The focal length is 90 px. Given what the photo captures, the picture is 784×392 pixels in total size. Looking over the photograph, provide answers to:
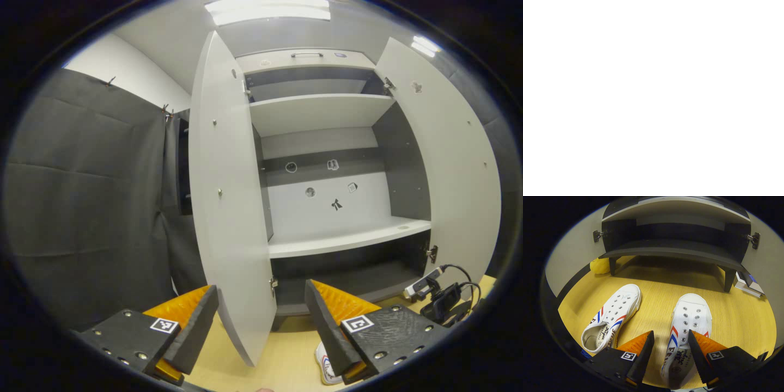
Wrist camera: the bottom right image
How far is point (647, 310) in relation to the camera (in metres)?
0.216

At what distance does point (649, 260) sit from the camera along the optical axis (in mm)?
408

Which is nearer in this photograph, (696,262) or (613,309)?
(613,309)

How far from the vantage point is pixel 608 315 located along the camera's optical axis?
0.169 metres

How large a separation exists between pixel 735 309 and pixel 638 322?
0.928ft

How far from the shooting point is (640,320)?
199 mm

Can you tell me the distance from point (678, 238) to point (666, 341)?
46.2 centimetres

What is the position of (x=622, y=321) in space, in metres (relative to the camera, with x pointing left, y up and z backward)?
(0.065, -0.061, -0.158)

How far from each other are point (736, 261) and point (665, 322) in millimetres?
271

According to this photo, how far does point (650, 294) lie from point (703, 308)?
150mm

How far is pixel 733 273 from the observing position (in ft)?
0.562

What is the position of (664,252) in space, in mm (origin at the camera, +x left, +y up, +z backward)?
(-21, 110, -182)

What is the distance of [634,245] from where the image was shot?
0.873 feet

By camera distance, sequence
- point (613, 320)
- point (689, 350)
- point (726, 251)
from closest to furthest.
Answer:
point (689, 350), point (613, 320), point (726, 251)

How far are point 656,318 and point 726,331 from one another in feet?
0.599

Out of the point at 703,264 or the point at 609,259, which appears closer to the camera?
the point at 609,259

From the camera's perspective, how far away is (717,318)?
16.9 centimetres

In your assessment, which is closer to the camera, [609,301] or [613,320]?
[613,320]

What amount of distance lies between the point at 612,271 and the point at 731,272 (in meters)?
0.444

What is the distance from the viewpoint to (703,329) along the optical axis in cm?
12.5

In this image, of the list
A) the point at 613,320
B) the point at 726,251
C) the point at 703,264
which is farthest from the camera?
the point at 703,264

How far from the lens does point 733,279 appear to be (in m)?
0.184

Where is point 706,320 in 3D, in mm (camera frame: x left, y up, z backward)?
(-96, -57, -134)
